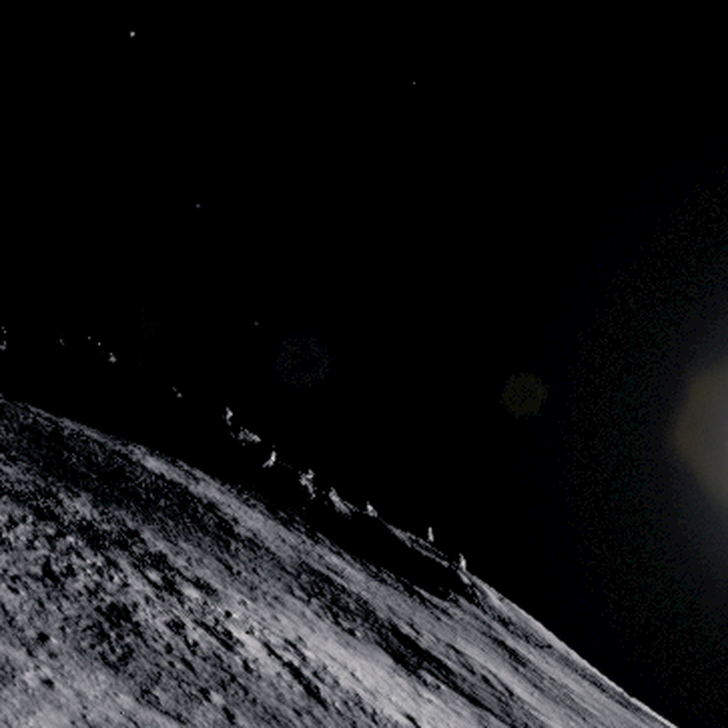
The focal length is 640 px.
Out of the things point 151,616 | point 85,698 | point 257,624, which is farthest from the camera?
point 257,624

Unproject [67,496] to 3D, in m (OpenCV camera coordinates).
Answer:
(-12.25, 5.73, 28.29)

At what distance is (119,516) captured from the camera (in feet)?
96.1

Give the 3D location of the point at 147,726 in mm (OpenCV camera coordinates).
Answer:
(-3238, 5600, 10038)

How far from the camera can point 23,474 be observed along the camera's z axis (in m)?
28.8

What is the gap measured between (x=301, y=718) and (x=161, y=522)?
1957 centimetres

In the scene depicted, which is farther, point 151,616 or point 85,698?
point 151,616

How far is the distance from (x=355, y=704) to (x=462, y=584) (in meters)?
51.8

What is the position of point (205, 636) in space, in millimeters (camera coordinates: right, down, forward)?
(-4038, 7243, 17139)

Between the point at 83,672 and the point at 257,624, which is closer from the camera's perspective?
the point at 83,672

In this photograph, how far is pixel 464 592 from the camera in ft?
214

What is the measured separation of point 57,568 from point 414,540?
64114 mm

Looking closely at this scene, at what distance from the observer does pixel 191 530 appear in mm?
33155

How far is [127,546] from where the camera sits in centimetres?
2443

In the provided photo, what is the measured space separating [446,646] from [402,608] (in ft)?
17.3

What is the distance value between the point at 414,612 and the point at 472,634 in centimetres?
775

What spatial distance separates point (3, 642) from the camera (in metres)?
11.0

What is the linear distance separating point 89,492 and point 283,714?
68.4 ft

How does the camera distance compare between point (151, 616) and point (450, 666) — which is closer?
point (151, 616)

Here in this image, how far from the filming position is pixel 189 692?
1248cm

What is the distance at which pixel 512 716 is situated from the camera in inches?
1160

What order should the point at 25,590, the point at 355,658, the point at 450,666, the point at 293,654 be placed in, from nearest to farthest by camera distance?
the point at 25,590
the point at 293,654
the point at 355,658
the point at 450,666

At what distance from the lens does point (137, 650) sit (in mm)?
13580
